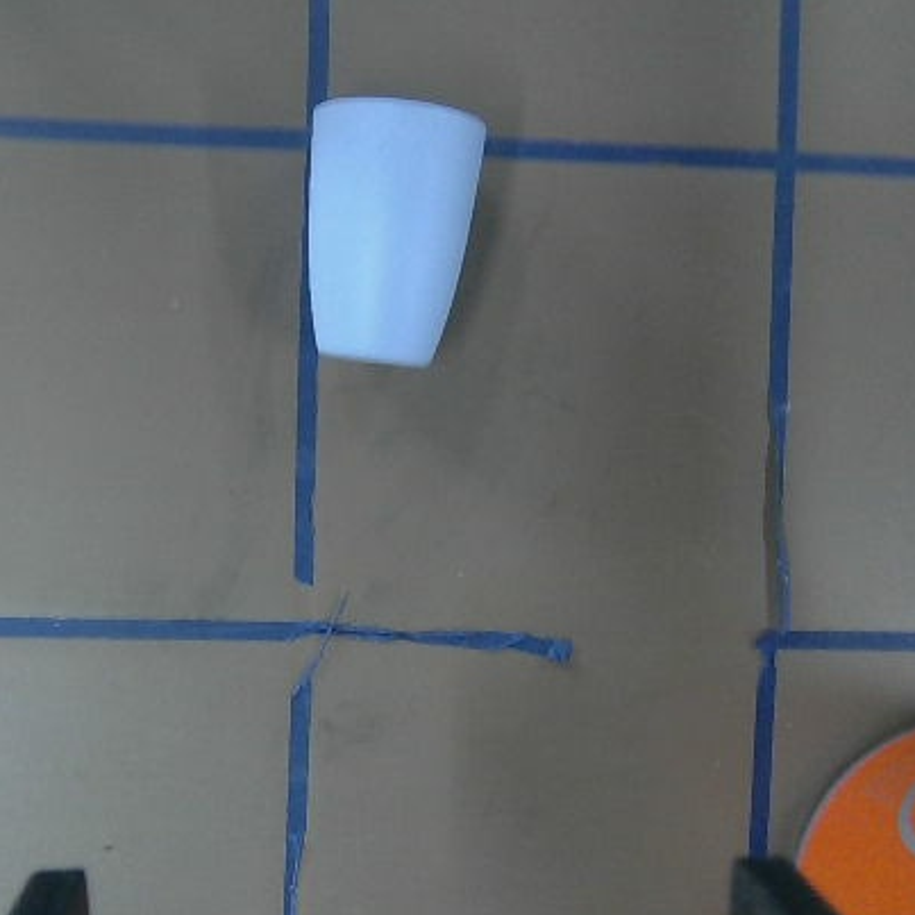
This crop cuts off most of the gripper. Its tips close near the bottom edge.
[request] How far is the cup at x=393, y=162 in front of your fingers, counting only the gripper's forward direction?
[reply] 29.8 centimetres
